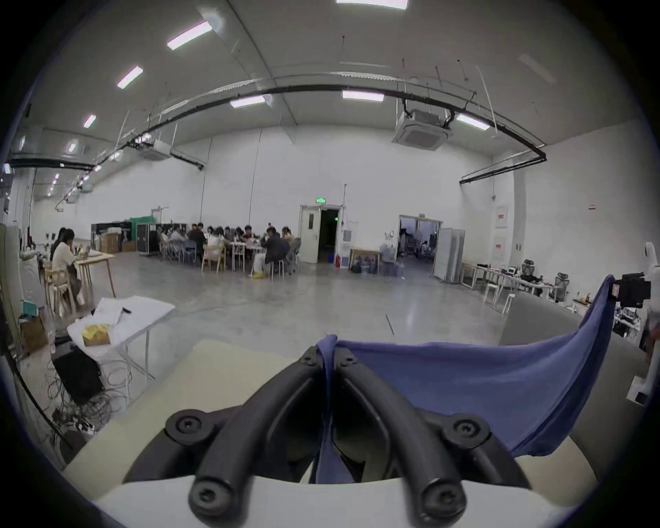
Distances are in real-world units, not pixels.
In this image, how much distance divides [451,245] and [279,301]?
560.5cm

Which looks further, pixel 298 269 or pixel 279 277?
pixel 298 269

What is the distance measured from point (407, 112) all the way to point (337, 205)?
427.8 centimetres

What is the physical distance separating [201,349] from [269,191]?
267.82 inches

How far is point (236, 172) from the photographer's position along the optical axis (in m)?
6.609

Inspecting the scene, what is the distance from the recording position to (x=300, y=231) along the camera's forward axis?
7.066 metres

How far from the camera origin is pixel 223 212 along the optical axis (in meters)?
6.895

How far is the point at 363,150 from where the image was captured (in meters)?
6.295

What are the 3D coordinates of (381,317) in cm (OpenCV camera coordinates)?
(83.0, 83.9, 301.8)

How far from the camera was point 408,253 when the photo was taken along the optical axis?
24.689 feet

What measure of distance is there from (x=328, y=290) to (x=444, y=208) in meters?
5.668

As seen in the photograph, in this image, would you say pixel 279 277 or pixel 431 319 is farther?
pixel 279 277

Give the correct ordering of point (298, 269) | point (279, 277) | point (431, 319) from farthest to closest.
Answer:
point (298, 269) > point (279, 277) > point (431, 319)

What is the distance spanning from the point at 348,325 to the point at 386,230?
16.079ft

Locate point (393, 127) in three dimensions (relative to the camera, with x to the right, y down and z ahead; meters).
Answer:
(2.328, -5.095, 5.819)

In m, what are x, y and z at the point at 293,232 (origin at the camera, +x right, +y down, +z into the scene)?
(-1.311, -1.194, 6.920)

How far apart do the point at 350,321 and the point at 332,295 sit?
3.867ft

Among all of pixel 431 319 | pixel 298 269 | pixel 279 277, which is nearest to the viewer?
pixel 431 319

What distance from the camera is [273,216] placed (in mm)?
6866

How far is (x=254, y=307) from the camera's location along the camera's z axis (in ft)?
9.481

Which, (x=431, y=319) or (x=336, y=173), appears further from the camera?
(x=336, y=173)

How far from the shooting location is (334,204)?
669.7 cm

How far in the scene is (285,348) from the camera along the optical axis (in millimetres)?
1931
